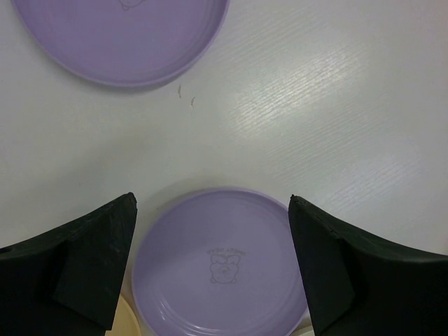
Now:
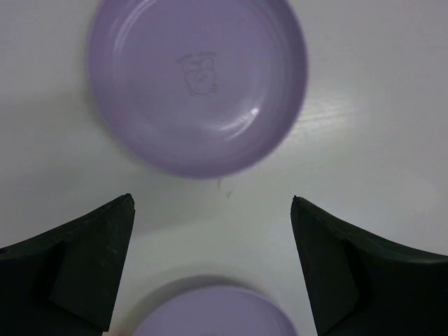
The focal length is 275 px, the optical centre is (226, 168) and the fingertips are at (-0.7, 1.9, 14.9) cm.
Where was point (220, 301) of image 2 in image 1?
[217, 210]
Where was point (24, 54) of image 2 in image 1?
out of view
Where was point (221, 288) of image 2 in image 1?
[217, 191]
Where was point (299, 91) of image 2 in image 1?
out of view
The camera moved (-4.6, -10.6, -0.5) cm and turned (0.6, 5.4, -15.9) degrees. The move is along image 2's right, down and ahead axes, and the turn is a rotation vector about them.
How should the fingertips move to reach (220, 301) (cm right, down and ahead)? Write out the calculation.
In image 1: (217, 210)
Lens distortion: small
Corrected for the turn = (217, 210) rotated by (-0.6, -5.4, 15.9) degrees = (179, 206)
Parallax in y = 206 - 301 = -95 px
Pixels from centre = 206 - 168 = 38 px
Depth = (focal length · move down - pixels from centre · move ahead) / parallax = (275 · (-10.6) - 38 · (-0.5)) / (-95) = (-2915 - (-19)) / (-95) = -2896 / (-95) = 30.5 cm
Right of the camera ≈ -0.7 cm
Down from the camera ≈ 14.9 cm
From the fingertips = (right, down, depth) - fingertips = (-0.7, 14.9, 30.5) - (-0.7, 1.9, 14.9) = (0.0, 13.0, 15.6) cm
Is that point where the fingertips would close? no
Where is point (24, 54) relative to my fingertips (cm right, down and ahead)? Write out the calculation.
In image 1: out of view, so can't triangulate
Estimated depth ≈ 24.4 cm
Right of the camera ≈ -18.1 cm
Down from the camera ≈ -10.2 cm
From the fingertips = (right, down, depth) - fingertips = (-18.1, -10.2, 24.4) - (-0.7, 1.9, 14.9) = (-17.4, -12.1, 9.5) cm
Is that point where the fingertips would close? no
